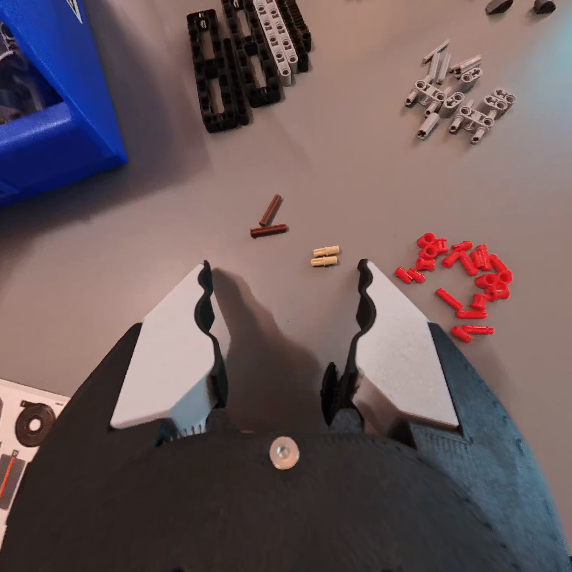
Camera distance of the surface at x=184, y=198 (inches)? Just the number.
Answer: 6.5
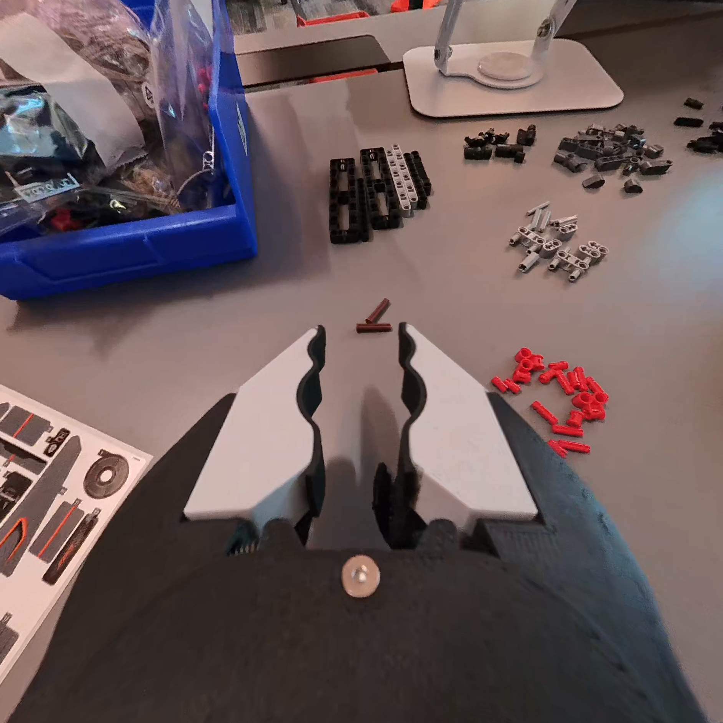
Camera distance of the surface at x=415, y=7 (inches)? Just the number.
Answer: 58.4
